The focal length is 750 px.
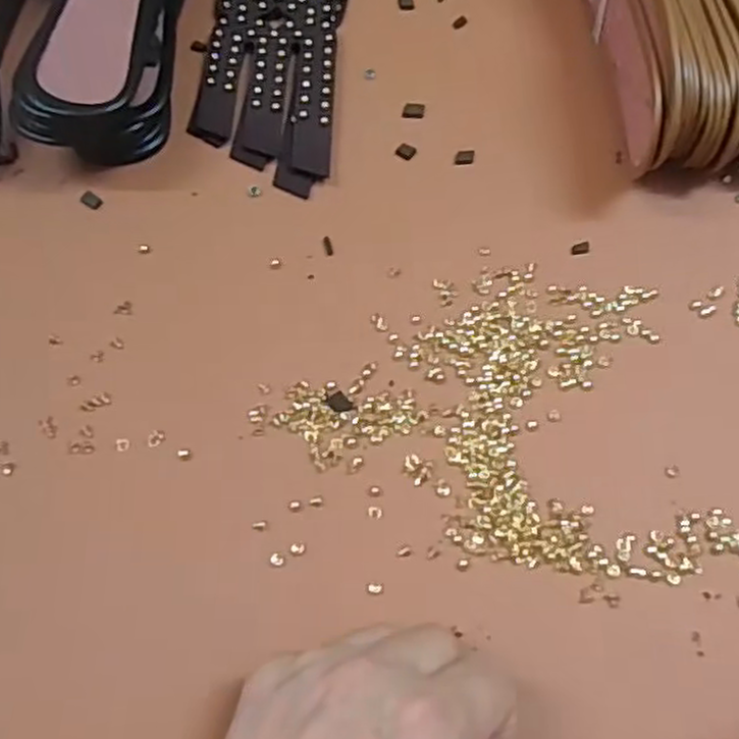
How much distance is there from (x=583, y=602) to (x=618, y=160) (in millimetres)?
218

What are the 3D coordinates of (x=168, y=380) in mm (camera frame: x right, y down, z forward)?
(-87, 5, 326)

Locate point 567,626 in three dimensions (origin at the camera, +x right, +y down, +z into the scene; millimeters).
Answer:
(75, 97, 292)

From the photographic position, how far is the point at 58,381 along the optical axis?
321 millimetres

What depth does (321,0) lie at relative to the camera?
1.356 feet

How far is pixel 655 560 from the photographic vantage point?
0.991 ft

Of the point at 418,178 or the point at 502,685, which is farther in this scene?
the point at 418,178

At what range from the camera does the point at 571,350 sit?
0.339m

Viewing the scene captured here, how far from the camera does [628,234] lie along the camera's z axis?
1.198ft

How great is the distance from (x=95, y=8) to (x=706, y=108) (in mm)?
291

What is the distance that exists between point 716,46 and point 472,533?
0.821ft

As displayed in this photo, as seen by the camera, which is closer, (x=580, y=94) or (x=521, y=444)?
(x=521, y=444)

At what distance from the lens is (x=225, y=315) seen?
0.342m

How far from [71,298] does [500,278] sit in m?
0.198

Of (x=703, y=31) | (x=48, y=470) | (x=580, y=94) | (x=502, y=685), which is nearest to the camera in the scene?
(x=502, y=685)

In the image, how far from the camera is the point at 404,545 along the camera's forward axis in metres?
0.302

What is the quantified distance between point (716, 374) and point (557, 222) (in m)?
0.101

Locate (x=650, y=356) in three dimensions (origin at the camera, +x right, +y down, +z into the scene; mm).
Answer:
(126, -6, 339)

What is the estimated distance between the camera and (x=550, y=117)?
1.293 feet

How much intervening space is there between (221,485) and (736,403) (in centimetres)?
22.3

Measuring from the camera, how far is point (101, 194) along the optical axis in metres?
0.363

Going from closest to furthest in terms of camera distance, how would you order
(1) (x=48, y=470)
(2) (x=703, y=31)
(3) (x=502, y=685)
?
(3) (x=502, y=685) → (1) (x=48, y=470) → (2) (x=703, y=31)

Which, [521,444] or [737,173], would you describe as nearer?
[521,444]
